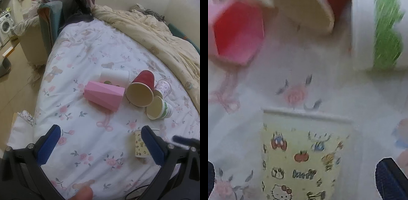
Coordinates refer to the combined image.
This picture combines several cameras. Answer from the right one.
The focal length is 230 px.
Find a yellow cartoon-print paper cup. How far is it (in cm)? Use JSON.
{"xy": [306, 163], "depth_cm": 14.1}
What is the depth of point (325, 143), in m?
0.14
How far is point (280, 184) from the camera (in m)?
0.14
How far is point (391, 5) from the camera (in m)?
0.13
